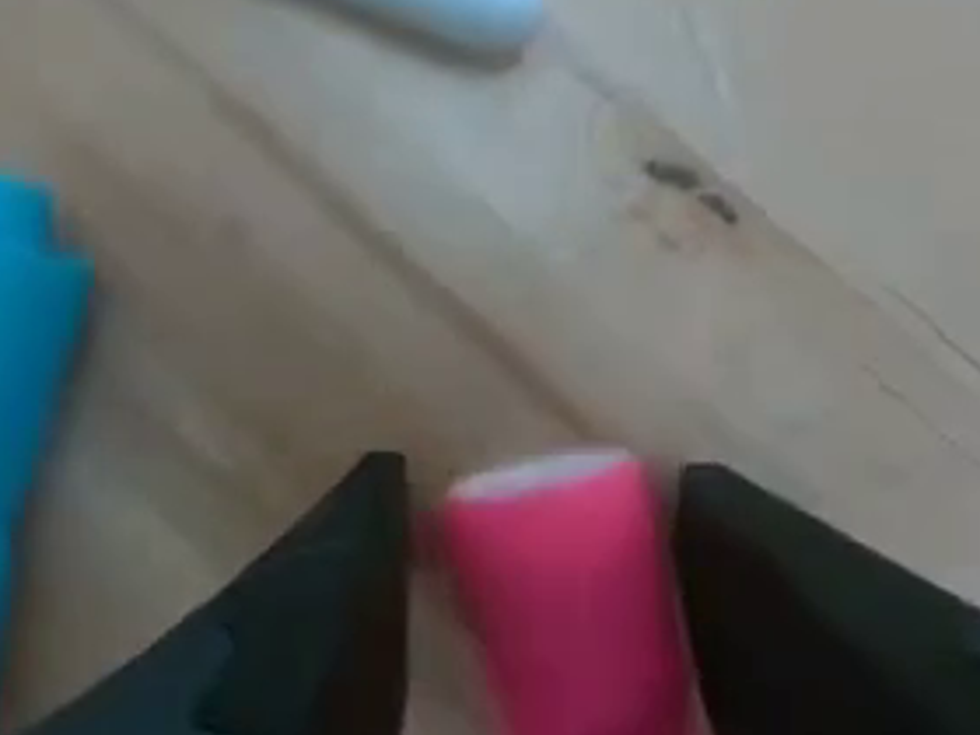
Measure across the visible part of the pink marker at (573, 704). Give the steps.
Actual size ≈ 1.7 cm
Opposite edges: (499, 719), (695, 682)
Size in the image = √((695 − 499)² + (719 − 682)²) = 199 px
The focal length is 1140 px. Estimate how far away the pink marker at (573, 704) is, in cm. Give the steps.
Depth = focal length × actual size / size in the image = 1140 × 1.7 / 199 = 9.7 cm
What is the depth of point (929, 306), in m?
0.108
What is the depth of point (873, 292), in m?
0.108
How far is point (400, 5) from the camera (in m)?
0.104
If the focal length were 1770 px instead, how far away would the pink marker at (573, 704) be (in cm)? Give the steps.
Depth = focal length × actual size / size in the image = 1770 × 1.7 / 199 = 15.1 cm
